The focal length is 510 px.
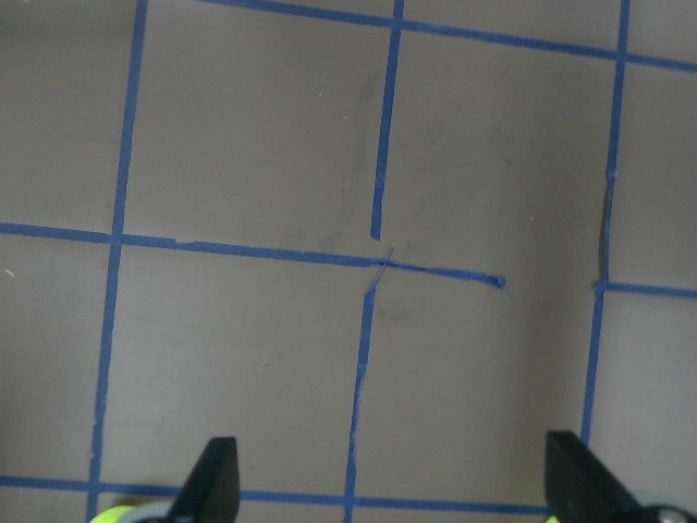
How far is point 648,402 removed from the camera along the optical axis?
0.530 meters

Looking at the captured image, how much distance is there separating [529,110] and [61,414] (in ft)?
1.785

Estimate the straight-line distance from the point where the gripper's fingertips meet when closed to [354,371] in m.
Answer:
0.344

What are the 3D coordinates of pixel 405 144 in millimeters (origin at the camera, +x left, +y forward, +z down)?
(-55, 500, -118)

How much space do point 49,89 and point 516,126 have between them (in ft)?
1.478

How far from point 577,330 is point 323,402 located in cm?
27.0

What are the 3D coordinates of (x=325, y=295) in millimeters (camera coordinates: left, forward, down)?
(24, 497, 32)

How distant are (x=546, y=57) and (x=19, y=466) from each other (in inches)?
25.61

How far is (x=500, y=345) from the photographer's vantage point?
514mm

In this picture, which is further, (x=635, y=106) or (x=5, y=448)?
(x=635, y=106)

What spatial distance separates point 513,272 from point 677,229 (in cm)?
18.4

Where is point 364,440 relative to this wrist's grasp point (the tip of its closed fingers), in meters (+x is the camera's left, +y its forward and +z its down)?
(-0.002, 0.343, 0.119)

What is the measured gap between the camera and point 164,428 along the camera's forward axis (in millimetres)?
486

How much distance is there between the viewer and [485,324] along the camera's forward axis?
1.680ft

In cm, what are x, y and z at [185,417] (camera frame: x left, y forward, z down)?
(15.8, 48.7, 14.9)

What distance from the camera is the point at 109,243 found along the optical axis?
477 millimetres

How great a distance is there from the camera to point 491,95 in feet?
1.664

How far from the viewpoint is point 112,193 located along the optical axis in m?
0.476

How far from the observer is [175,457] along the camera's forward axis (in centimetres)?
48.7

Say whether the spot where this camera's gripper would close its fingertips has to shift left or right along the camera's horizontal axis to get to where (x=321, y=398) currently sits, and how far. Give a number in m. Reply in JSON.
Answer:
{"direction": "left", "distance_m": 0.040}

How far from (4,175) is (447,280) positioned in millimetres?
431

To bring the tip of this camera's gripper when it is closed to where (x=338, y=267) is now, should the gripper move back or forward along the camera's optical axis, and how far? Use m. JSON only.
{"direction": "forward", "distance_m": 0.337}

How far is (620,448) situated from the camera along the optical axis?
0.528 meters
